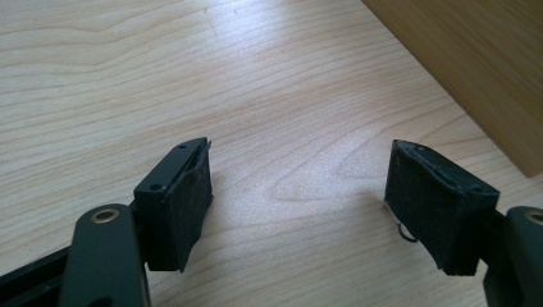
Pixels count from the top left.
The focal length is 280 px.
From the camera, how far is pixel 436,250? 7.0 cm
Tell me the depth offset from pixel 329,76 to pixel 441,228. -6.8 cm
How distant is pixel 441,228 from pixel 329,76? 9.0 cm
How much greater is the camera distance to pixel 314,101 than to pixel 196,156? 4.6 cm
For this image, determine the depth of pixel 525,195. 10.9 cm
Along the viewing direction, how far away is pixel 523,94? 10.3 cm
